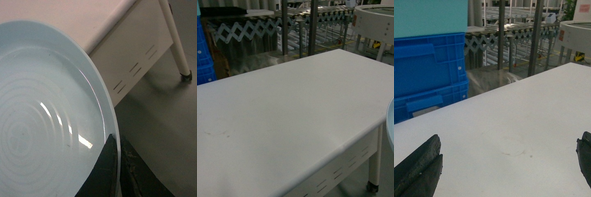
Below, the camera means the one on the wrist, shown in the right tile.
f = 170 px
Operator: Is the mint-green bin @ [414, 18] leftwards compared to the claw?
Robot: yes
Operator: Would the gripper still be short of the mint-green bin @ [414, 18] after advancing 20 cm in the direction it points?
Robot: yes
